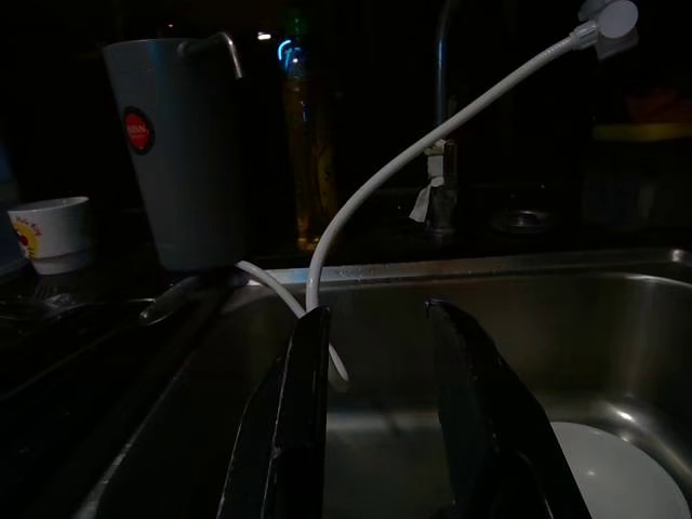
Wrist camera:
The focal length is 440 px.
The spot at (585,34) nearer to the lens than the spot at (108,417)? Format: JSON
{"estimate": false}

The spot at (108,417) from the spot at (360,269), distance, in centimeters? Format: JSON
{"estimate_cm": 30.2}

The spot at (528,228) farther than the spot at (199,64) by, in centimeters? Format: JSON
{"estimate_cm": 9.9}

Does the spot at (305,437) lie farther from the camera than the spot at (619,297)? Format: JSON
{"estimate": false}

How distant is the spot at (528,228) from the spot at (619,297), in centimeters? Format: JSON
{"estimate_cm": 12.2}

